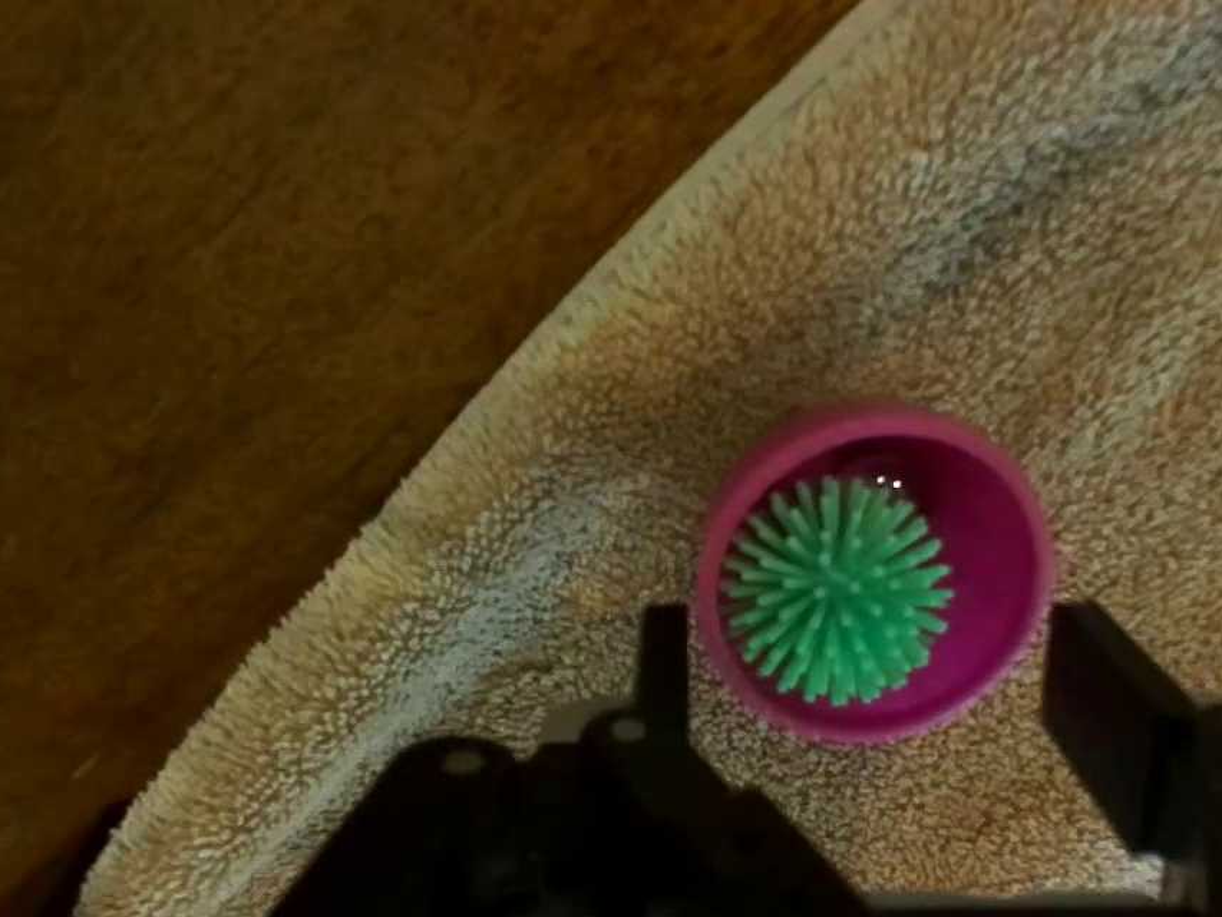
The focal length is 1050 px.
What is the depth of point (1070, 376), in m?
0.193
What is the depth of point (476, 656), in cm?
20.9
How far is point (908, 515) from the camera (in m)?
0.177
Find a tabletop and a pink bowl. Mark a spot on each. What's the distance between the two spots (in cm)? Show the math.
Tabletop: at (118, 359), depth ≈ 18.5 cm
Pink bowl: at (1003, 567), depth ≈ 17.6 cm
Gap in the image plane ≈ 15.7 cm
Depth gap = 18.5 − 17.6 = 0.9 cm
Distance = √(gap in the image plane² + depth gap²) = √(15.7² + 0.9²) = 15.7 cm
